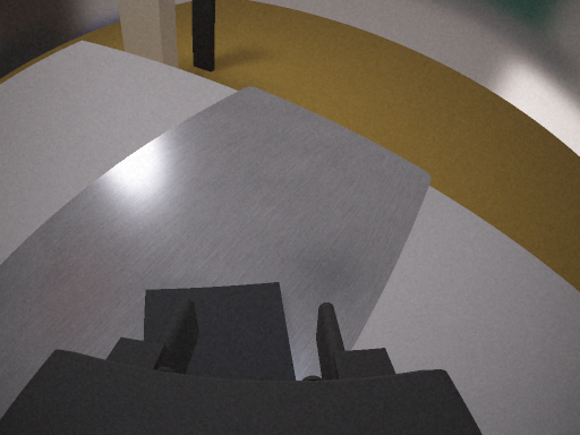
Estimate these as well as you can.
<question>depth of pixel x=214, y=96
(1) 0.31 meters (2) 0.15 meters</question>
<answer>1</answer>
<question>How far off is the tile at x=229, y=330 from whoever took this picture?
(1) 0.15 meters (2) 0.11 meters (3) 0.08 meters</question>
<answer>1</answer>
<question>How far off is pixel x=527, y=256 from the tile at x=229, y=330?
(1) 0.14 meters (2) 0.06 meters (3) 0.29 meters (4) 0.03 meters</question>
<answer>3</answer>
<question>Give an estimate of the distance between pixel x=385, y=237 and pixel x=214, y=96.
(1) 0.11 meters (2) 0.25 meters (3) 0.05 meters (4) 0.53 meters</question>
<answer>2</answer>
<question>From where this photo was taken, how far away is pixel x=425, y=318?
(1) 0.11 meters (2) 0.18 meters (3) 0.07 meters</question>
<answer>2</answer>
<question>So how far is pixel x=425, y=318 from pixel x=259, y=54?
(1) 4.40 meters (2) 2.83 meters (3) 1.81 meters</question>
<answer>2</answer>
